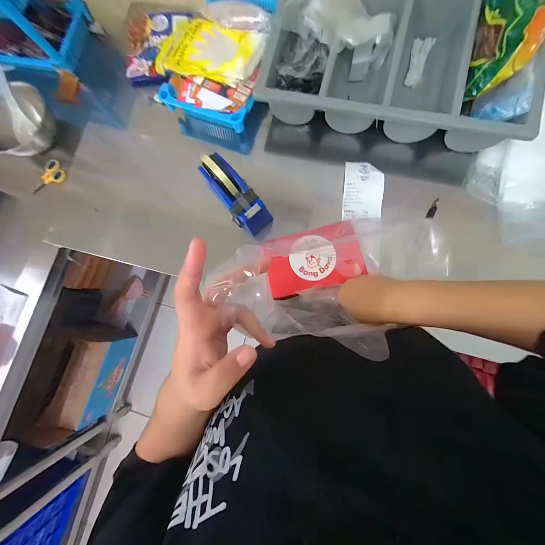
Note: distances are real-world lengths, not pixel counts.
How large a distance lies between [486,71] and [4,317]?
116.9cm

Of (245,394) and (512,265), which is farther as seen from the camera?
(512,265)

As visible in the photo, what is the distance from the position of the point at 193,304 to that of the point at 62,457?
1276 mm

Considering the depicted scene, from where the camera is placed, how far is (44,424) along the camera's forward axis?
93.3 cm

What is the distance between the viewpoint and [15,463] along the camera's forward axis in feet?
2.83

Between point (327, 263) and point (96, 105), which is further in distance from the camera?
point (96, 105)

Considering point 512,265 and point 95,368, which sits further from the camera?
point 95,368

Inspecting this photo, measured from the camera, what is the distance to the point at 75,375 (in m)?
1.00

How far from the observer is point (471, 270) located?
1.792 feet

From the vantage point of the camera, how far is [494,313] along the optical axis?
0.24 metres

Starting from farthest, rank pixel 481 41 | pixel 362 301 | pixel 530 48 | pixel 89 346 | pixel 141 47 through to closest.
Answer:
pixel 89 346, pixel 141 47, pixel 481 41, pixel 530 48, pixel 362 301

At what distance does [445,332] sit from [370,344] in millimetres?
154

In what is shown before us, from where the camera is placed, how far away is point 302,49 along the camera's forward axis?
0.48m

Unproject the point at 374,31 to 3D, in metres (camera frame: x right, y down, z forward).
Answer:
(0.191, -0.452, 0.444)

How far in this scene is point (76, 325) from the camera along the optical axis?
105.8cm

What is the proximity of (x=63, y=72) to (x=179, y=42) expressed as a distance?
0.40 meters

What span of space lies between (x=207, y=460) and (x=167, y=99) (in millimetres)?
649

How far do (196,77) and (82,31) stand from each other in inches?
20.81

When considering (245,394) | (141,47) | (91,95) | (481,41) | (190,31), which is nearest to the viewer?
(245,394)

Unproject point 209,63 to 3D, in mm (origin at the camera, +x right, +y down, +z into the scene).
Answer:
(-132, -438, 498)

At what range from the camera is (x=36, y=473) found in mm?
831

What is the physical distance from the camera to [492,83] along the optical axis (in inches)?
16.66

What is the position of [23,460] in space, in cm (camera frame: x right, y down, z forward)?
(-92.5, 69.9, 88.2)
